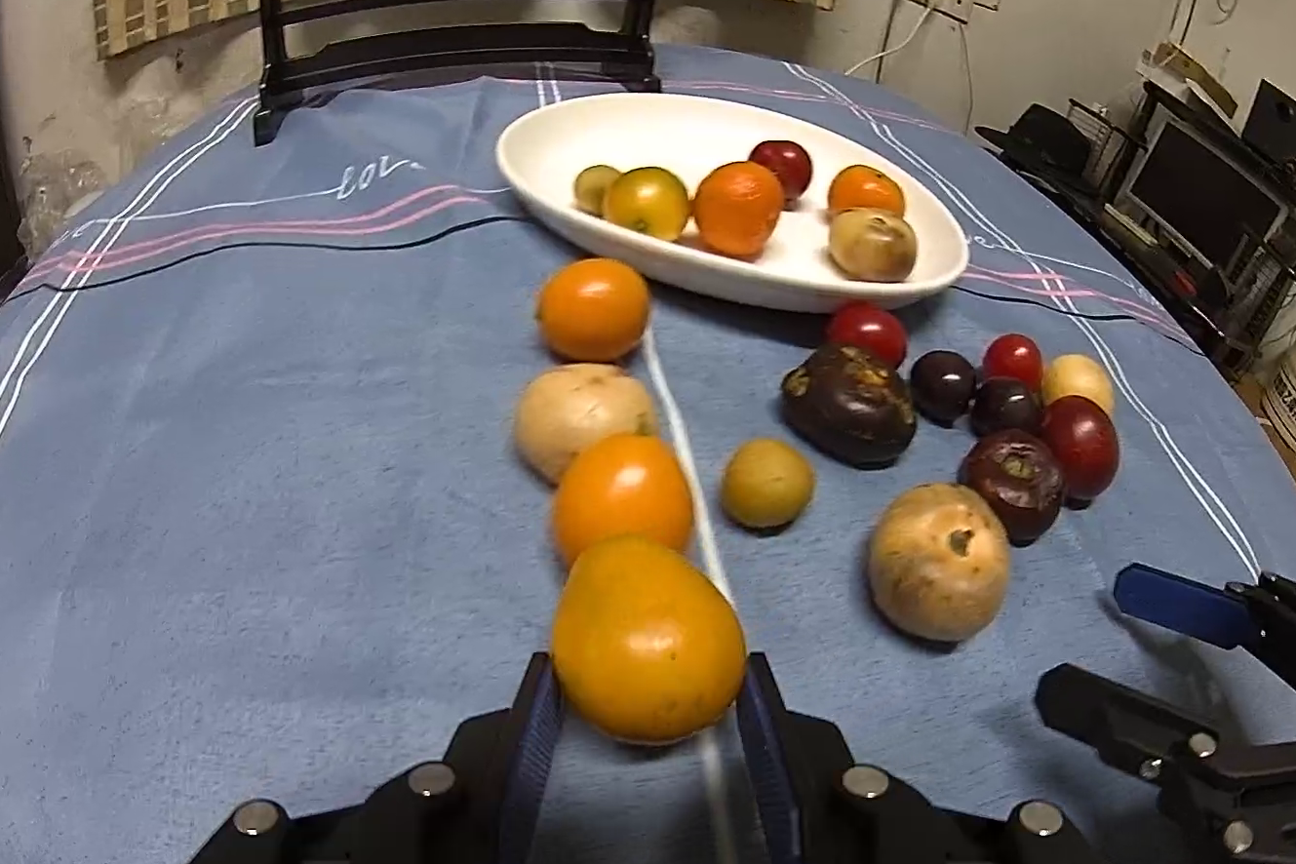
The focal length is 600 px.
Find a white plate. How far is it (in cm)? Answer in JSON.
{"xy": [686, 136], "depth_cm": 34.1}
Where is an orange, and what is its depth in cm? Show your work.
Position in the image: (626, 483)
Opposite edges: (552, 504), (687, 487)
Size in pixels = √((687 − 552)² + (504 − 487)²) = 136 px
True size ≈ 3.2 cm
Distance = focal length × true size / size in pixels = 600 × 3.2 / 136 = 14.1 cm
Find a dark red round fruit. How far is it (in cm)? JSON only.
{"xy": [1081, 434], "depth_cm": 18.2}
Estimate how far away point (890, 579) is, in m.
0.149
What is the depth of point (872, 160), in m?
0.327
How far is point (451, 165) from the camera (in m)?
0.299
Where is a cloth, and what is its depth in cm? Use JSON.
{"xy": [209, 535], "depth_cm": 14.5}
